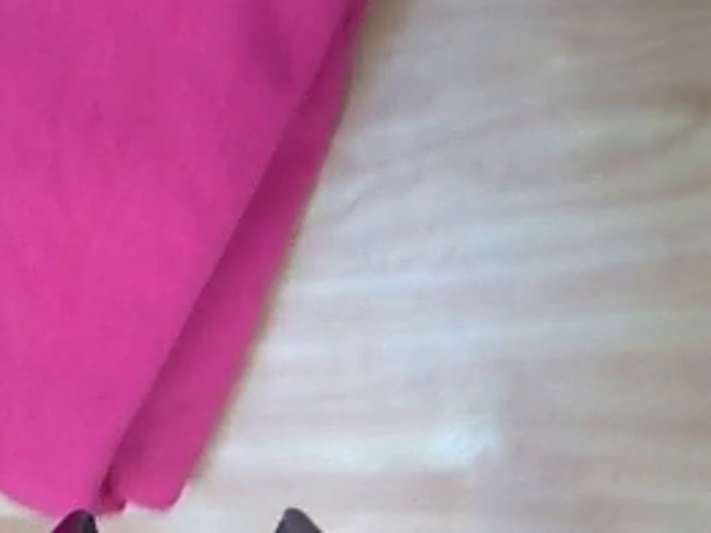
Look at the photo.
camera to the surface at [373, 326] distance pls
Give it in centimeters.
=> about 25.5 cm
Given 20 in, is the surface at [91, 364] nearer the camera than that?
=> yes
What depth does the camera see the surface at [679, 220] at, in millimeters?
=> about 223 mm
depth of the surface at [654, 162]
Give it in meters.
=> about 0.221 m
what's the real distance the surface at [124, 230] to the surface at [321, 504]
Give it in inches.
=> about 3.7 in
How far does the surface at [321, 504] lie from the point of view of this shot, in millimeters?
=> about 278 mm
